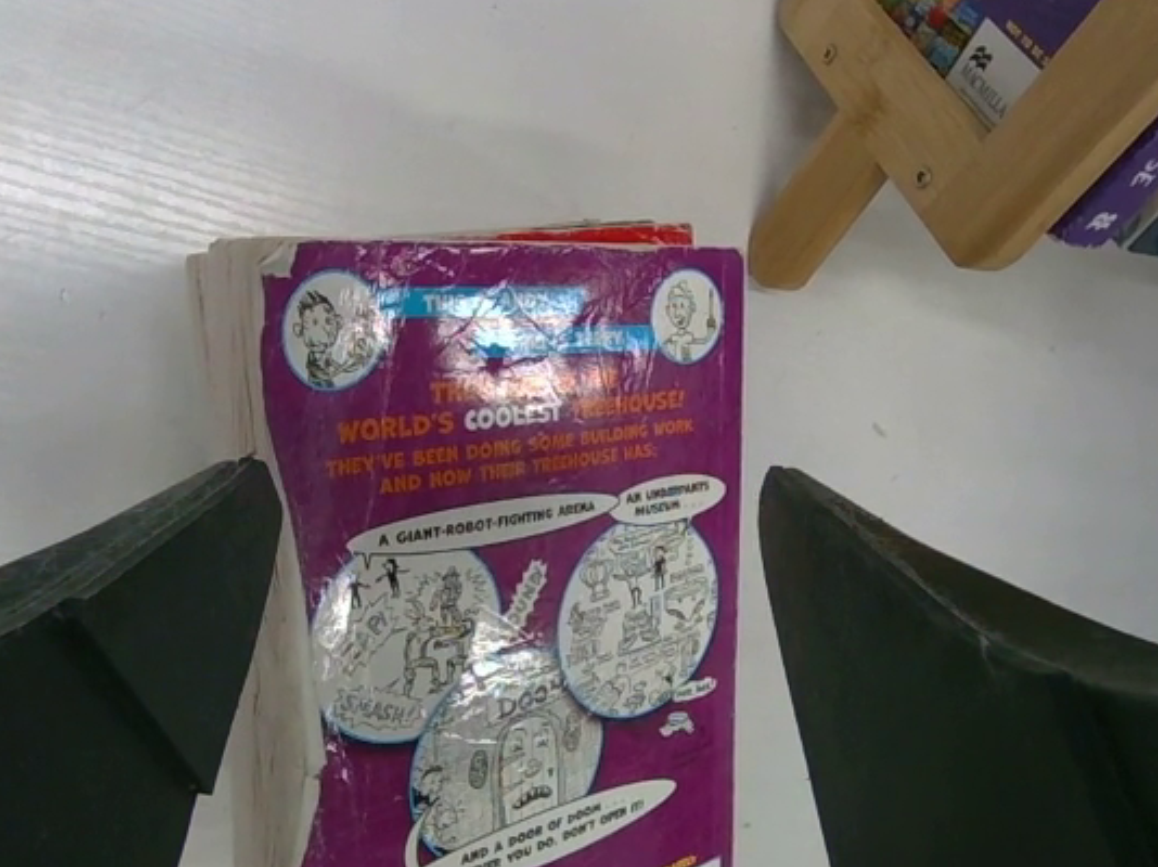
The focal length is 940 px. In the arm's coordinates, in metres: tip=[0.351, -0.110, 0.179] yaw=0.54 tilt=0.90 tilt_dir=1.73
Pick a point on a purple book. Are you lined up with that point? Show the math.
Purple book: at (523, 586)
Spot straight below the gripper: (421, 441)
Error right in the image ≈ 0.025 m
Error up in the image ≈ -0.035 m
Image right, in the arm's axes = (cos(yaw), sin(yaw)) = (cos(0.54), sin(0.54)) = (0.858, 0.514)
Image up, in the arm's axes = (-sin(yaw), cos(yaw)) = (-0.514, 0.858)
Move = error right × image right + error up × image up = 0.025 × (0.858, 0.514) + (-0.035) × (-0.514, 0.858) = (0.039, -0.017) m
New position = tip + move = (0.351, -0.110) + (0.039, -0.017) = (0.390, -0.127) m
Distance to move = √(0.039² + (-0.017)²) = 0.043 m
Lined up (within 0.02 m)? 0.043 ≥ 0.02, so no
